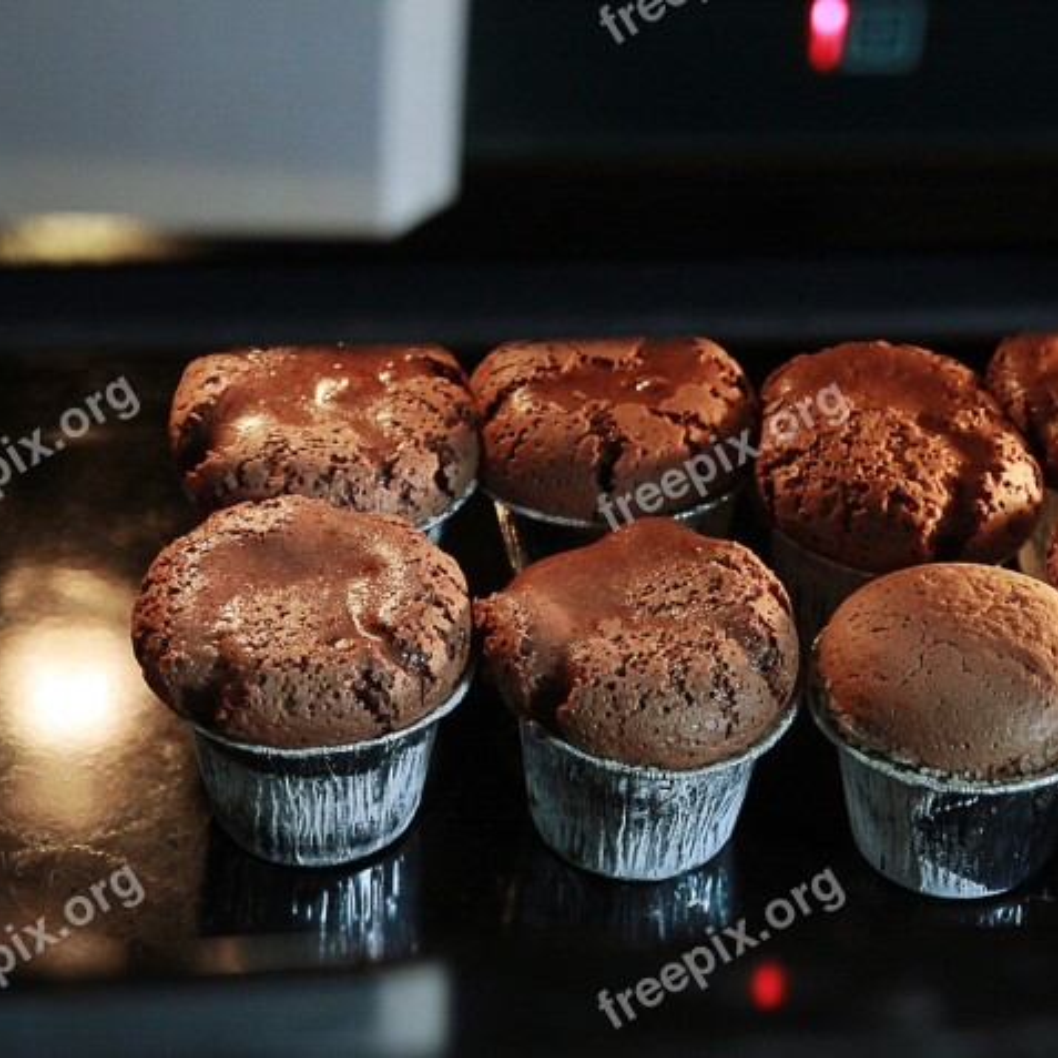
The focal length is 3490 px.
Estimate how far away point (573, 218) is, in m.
0.570
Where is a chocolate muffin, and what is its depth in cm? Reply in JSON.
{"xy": [302, 626], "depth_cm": 82.4}
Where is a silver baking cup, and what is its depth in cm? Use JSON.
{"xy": [959, 812], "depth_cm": 83.7}
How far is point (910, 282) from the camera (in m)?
0.575
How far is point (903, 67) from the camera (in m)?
0.563
